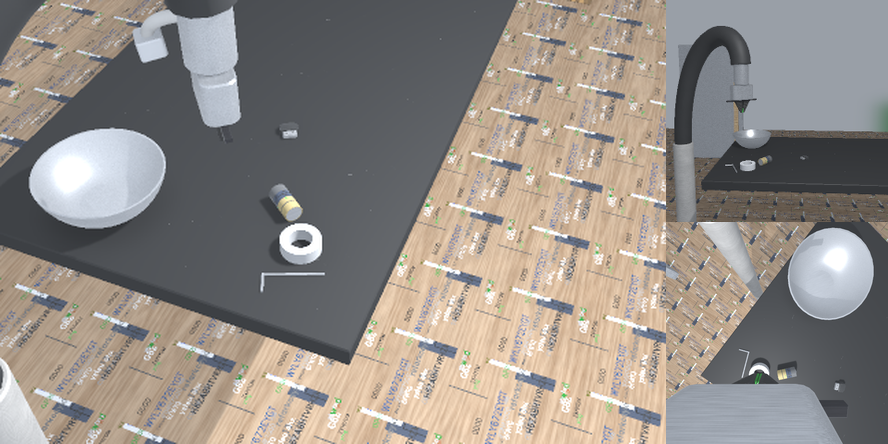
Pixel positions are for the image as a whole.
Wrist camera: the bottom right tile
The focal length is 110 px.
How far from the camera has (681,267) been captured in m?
1.09

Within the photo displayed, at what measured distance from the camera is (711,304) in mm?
1129

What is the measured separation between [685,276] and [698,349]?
74.3cm

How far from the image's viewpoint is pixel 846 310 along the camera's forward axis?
25.6 centimetres

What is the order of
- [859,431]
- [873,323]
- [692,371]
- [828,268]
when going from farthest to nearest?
[692,371]
[859,431]
[873,323]
[828,268]

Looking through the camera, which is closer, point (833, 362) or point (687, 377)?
point (833, 362)

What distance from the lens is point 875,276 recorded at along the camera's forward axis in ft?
0.97

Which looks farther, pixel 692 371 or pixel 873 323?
pixel 692 371

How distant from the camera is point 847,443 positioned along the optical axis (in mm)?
338

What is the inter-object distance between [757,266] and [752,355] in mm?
1081

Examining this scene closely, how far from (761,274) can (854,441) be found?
1.27 metres

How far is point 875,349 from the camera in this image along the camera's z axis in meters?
0.31

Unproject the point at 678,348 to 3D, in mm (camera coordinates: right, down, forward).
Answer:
(-1059, 165, 1159)

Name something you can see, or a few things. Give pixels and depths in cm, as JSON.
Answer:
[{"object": "plug", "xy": [840, 386], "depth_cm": 31.0}, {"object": "bowl", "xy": [830, 274], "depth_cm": 28.9}, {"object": "battery", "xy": [787, 373], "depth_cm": 28.8}, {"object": "hex key", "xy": [746, 361], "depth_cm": 30.5}]

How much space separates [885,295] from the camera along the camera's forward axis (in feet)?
0.99

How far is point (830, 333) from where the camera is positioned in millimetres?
307

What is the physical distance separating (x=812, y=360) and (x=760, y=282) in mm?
1033

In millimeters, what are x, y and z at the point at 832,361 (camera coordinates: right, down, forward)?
(160, 83, 314)
